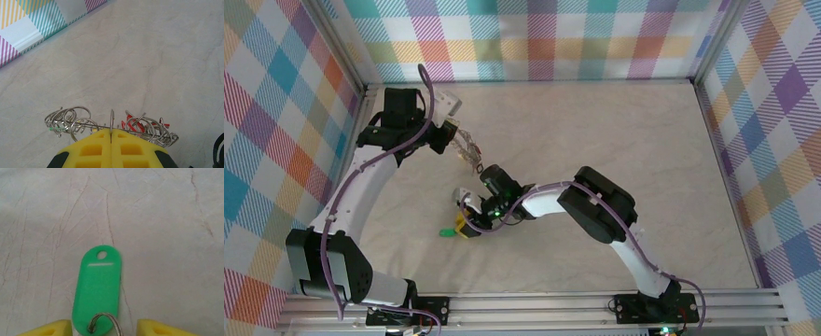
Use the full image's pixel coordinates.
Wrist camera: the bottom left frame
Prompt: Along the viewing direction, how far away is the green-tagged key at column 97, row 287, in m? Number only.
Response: 0.12

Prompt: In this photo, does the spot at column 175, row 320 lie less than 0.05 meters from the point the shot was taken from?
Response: No.

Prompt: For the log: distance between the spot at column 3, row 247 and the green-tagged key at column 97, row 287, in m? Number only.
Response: 0.08

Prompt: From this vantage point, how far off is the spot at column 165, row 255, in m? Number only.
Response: 0.12

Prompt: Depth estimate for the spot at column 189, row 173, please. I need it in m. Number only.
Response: 0.14

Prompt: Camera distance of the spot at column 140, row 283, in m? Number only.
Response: 0.11

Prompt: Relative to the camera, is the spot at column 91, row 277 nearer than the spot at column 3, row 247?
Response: Yes.

